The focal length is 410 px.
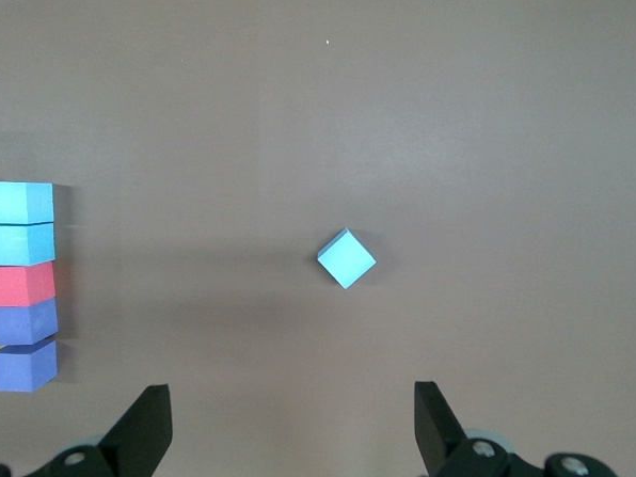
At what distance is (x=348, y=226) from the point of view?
64.1 cm

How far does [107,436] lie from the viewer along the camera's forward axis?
119mm

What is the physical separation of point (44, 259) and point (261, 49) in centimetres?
46.5

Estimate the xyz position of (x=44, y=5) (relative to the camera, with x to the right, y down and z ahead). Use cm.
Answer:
(-40.9, -34.7, 61.5)

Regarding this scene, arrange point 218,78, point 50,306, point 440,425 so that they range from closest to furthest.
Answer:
point 440,425 < point 218,78 < point 50,306

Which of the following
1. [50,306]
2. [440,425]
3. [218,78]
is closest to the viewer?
[440,425]

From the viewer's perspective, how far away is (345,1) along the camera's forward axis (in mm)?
599

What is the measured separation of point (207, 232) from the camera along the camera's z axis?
650mm

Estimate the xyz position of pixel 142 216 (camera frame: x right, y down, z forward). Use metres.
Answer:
(-0.277, -0.035, 0.651)

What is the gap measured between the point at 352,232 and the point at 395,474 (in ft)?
1.379

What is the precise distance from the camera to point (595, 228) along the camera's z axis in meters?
0.628

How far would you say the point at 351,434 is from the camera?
2.251 ft

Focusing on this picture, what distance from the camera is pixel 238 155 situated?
63.3 centimetres

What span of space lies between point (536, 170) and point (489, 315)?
23.5 cm

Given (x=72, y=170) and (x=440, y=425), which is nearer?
(x=440, y=425)

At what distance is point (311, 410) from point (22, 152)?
0.618m

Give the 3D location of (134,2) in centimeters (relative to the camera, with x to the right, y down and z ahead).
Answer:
(-27.1, -35.0, 60.9)

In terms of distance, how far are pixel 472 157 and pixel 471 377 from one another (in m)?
0.351

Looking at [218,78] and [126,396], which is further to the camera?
[126,396]

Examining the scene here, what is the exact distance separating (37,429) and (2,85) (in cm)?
56.8

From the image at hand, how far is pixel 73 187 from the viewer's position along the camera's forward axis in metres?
0.649

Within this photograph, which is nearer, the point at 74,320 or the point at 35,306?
the point at 35,306

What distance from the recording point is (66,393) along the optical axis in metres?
0.695
